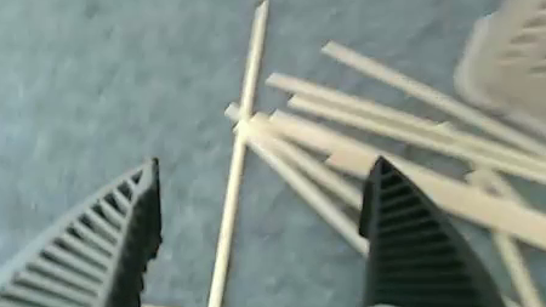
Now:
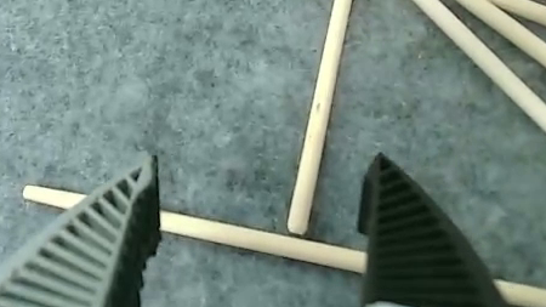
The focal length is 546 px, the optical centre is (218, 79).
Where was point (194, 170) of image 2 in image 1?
[150, 279]
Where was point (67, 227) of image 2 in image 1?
on the gripper
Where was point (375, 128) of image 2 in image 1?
[258, 244]
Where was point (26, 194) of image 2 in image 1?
hidden
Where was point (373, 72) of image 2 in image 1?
[256, 210]
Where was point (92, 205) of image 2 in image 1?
on the gripper
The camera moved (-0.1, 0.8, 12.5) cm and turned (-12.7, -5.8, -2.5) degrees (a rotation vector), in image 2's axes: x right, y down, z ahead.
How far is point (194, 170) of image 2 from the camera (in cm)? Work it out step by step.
Same point in image 1: (150, 279)
Lens distortion: small
Without the rotation = (150, 279) rotated by (12.7, 5.8, 2.5) degrees = (202, 147)
Shift in y = 147 - 170 = -23 px
Pixels from centre = 147 - 79 = 68 px
Depth = (focal length × move down - pixels from centre × move ahead) / shift = (546 × 0.8 - 68 × 12.5) / (-23) = (436.8 - 850) / (-23) = -413.2 / (-23) = 18.0 cm
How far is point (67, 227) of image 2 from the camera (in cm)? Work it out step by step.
Same point in image 1: it moves with the camera, so can't triangulate
Estimated depth ≈ 10.0 cm
